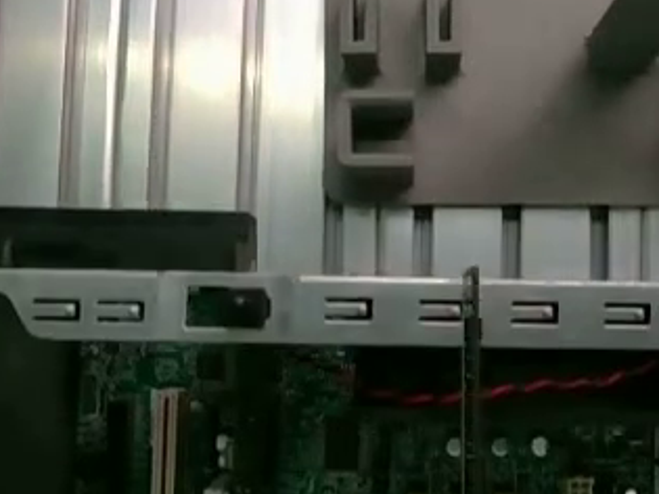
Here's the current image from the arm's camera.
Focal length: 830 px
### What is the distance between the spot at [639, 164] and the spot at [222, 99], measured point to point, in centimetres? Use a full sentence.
The actual distance between the spot at [639, 164] and the spot at [222, 99] is close to 18.8 centimeters.

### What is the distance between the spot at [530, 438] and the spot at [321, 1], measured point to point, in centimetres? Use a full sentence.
The actual distance between the spot at [530, 438] and the spot at [321, 1] is close to 21.4 centimeters.

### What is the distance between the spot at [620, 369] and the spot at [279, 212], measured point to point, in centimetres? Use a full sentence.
The actual distance between the spot at [620, 369] and the spot at [279, 212] is close to 20.3 centimeters.

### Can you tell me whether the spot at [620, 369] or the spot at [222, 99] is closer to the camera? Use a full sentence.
Between the spot at [620, 369] and the spot at [222, 99], the one closer to the camera is the spot at [620, 369].

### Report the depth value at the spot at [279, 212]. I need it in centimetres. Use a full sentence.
Seen from the camera, the spot at [279, 212] lies at a depth of 37.3 centimeters.

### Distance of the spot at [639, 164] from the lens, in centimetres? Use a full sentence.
The distance between the lens and the spot at [639, 164] is 35.8 centimeters.

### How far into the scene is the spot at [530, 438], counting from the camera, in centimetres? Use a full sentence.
In camera coordinates, the spot at [530, 438] has a depth of 34.1 centimeters.

